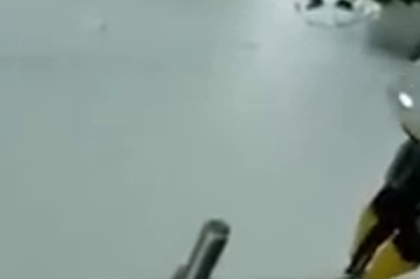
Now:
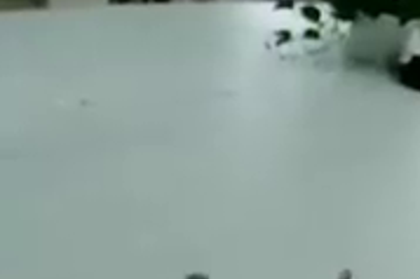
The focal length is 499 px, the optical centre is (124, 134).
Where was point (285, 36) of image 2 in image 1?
[316, 2]
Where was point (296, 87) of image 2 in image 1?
[321, 55]
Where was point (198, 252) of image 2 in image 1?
[207, 199]
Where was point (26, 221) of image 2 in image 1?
[26, 134]
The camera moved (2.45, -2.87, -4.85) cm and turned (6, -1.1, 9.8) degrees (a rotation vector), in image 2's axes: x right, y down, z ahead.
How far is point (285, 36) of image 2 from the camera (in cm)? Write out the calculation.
In image 1: (316, 2)
Lens distortion: too large to triangulate
Depth by eye ≈ 97.1 cm
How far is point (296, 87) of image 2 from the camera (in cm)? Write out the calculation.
In image 1: (321, 55)
Lens distortion: too large to triangulate
Depth by eye ≈ 88.3 cm
